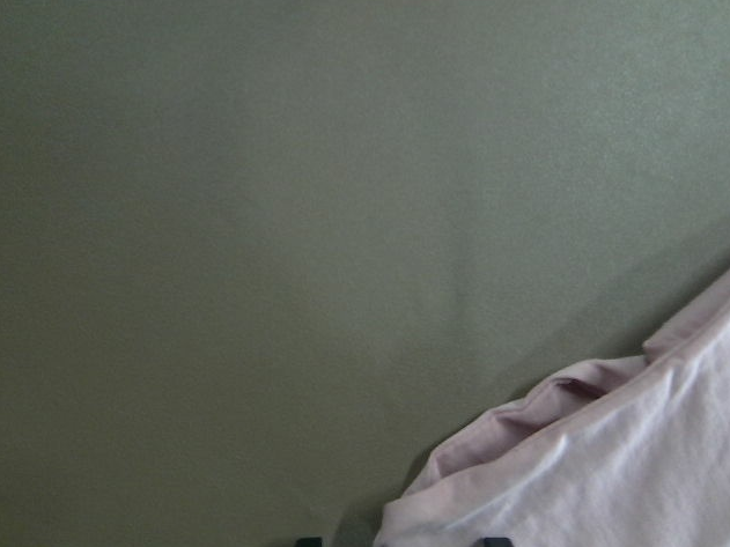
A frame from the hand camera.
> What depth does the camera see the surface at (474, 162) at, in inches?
6.8 in
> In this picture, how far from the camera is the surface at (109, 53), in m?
0.163 m
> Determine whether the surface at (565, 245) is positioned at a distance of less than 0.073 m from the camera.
No
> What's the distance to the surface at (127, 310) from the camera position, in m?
0.157 m
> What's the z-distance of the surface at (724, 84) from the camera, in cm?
18.6 cm
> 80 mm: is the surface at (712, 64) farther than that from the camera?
Yes
